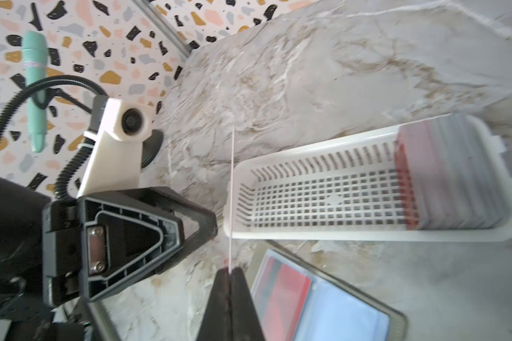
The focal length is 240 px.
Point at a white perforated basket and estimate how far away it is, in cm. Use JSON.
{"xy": [317, 191], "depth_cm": 30.0}
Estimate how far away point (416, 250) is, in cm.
21.7
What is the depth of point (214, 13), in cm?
69.2
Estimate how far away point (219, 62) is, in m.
0.665
